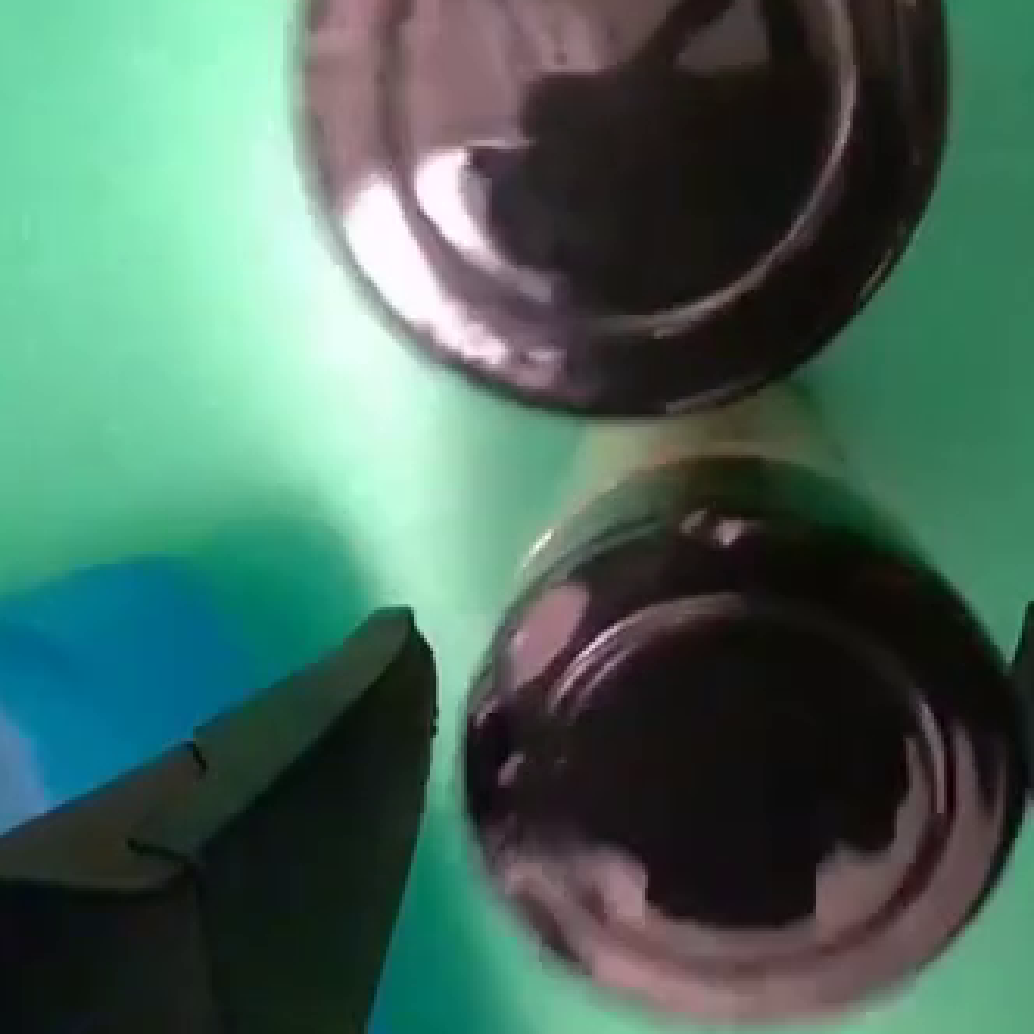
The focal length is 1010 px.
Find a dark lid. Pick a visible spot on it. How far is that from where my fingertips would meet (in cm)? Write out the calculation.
Where the fingertips would meet: at (719, 663), depth: about 11.0 cm
Dark lid: at (745, 786), depth: about 8.2 cm
Forward = object depth - fingertip depth = 8.2 - 11.0 = -2.8 cm
Right of the fingertips: about 0.0 cm
Down from the fingertips: about 0.5 cm
Distance = sqrt(forward^2 + right^2 + down^2) = sqrt((-2.8)^2 + 0.0^2 + 0.5^2) = 2.8 cm
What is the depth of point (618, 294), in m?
0.083
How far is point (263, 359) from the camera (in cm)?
17.6
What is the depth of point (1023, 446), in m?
0.177
